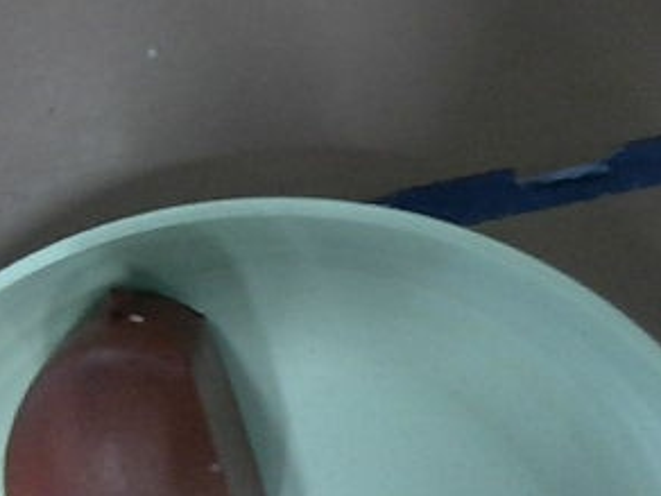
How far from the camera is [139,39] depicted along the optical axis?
20.5 centimetres

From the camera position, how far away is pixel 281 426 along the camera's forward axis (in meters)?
0.22

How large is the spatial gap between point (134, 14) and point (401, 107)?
56 mm

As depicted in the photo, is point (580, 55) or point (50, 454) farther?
point (580, 55)

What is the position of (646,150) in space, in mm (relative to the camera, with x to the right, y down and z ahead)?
(64, -20, 210)

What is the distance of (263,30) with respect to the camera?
0.20m

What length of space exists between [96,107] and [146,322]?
0.05m

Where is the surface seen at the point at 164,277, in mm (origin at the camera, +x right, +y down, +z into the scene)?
(-33, 6, 208)

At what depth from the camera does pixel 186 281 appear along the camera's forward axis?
20.9 centimetres

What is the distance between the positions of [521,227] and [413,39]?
4.4cm

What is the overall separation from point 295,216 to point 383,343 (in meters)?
0.04

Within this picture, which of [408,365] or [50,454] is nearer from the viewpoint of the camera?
[50,454]

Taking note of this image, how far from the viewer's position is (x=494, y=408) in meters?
0.22

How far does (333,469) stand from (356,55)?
87mm

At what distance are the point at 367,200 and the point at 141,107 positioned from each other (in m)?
0.05

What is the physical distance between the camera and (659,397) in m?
0.20

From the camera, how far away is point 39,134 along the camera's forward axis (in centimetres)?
21.1

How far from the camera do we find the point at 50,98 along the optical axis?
0.21 meters

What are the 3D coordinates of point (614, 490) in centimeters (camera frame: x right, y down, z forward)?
(5.8, 5.0, 21.8)

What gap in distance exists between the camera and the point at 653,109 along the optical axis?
0.681ft

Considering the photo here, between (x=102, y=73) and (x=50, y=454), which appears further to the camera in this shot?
(x=102, y=73)
